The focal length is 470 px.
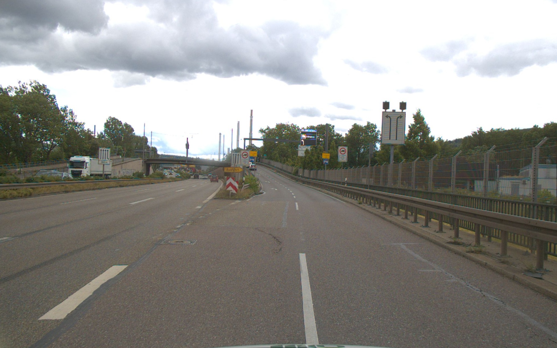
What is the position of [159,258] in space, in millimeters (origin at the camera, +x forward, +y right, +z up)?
(8387, -2217, -1485)

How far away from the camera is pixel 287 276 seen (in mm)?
7114

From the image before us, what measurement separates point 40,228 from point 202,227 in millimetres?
4420

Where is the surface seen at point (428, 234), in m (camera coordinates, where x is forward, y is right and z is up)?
(12.25, 3.81, -1.58)

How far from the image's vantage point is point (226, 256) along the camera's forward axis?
8662mm

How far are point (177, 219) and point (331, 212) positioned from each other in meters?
7.52

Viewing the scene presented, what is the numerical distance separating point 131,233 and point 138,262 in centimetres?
410

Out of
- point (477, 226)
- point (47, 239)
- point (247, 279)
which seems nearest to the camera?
point (247, 279)

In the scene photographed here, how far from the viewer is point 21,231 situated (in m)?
12.4

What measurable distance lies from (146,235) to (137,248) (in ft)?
7.27

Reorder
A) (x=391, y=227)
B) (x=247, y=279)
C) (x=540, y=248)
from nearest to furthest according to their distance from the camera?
(x=247, y=279)
(x=540, y=248)
(x=391, y=227)

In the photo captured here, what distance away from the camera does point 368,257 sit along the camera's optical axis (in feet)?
29.1

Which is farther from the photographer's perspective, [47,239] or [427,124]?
[427,124]

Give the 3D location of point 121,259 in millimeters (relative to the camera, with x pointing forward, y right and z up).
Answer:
(8305, -2866, -1485)

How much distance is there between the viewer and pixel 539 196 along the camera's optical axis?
975 centimetres

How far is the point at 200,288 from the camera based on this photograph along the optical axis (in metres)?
6.35

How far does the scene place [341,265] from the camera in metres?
7.97

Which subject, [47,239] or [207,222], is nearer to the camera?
[47,239]

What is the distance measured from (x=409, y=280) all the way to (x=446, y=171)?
371 inches

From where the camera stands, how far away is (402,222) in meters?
15.3

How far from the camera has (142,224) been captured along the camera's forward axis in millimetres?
14099

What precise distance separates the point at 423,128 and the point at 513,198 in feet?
54.8

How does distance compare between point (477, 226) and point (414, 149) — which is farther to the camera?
point (414, 149)
